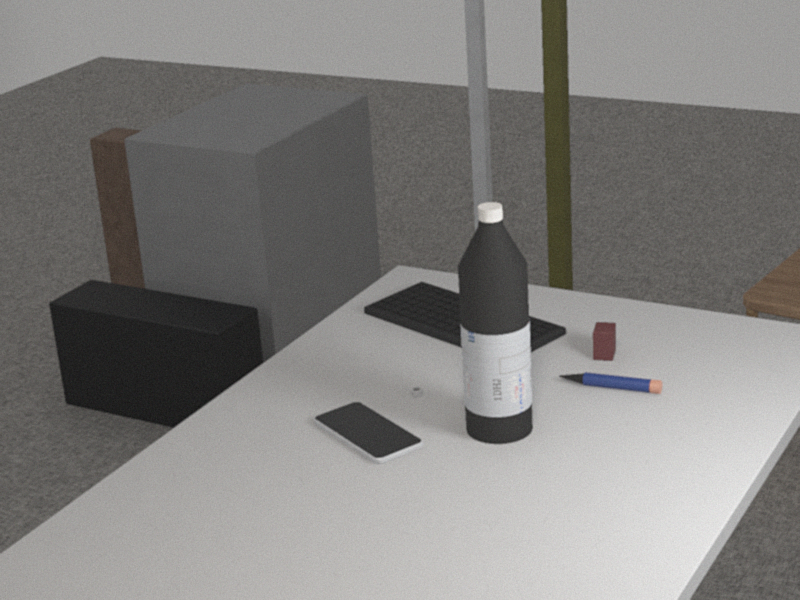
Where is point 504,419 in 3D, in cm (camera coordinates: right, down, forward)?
(13.4, 15.4, 194.6)

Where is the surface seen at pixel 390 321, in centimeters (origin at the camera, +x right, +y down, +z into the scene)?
(-1.5, 3.3, 233.6)

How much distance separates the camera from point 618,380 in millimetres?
2072

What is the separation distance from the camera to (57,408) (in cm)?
427.0

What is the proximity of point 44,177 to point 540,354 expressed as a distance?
14.545 feet

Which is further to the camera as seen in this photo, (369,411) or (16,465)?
(16,465)

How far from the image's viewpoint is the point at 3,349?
4673mm

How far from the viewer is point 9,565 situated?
1767 mm

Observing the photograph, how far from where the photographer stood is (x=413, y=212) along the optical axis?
5.58m

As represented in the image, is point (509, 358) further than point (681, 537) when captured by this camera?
Yes

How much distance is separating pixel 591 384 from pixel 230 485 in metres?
0.52

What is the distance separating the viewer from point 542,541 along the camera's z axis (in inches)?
68.55

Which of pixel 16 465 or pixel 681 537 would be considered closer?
pixel 681 537

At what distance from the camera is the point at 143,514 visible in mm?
1854

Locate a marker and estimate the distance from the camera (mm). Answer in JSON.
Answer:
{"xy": [616, 382], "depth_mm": 2072}

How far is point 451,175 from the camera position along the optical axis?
595.0 centimetres

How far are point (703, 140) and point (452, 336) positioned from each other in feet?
13.58

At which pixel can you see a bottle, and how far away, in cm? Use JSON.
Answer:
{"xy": [495, 333], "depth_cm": 189.9}

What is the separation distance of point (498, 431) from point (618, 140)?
14.511 feet
